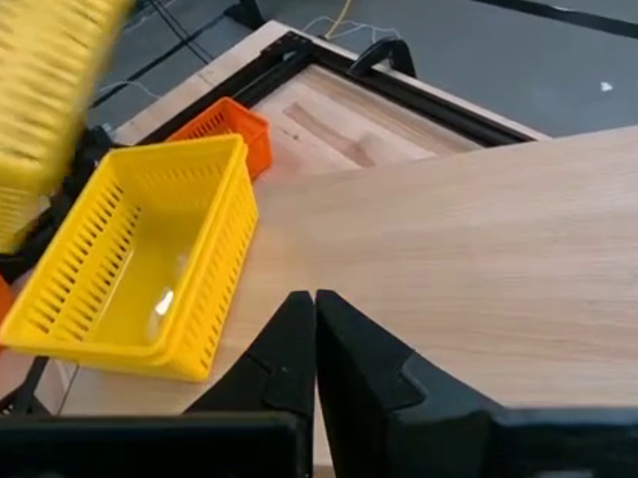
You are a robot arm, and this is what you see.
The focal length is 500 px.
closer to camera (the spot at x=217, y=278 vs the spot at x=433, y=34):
the spot at x=217, y=278
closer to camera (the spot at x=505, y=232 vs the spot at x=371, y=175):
the spot at x=505, y=232
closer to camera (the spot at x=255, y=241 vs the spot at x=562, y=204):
the spot at x=562, y=204
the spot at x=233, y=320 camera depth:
31.2 cm
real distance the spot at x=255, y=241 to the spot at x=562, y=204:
19.1 cm
